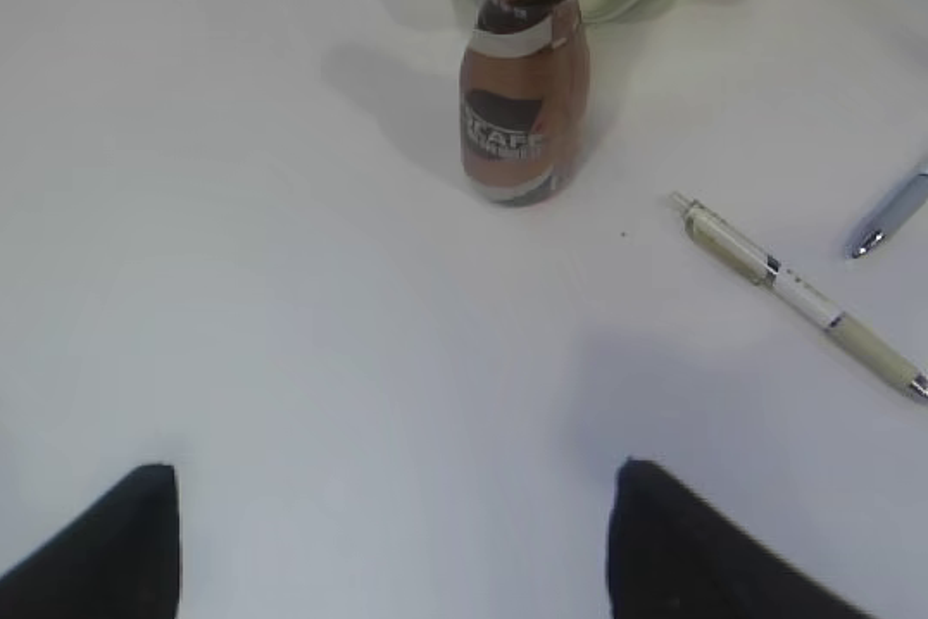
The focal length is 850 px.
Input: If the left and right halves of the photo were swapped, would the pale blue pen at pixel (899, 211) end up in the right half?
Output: No.
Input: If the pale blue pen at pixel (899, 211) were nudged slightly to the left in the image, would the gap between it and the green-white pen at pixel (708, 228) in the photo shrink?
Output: Yes.
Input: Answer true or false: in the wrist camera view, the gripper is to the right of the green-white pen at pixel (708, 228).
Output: False.
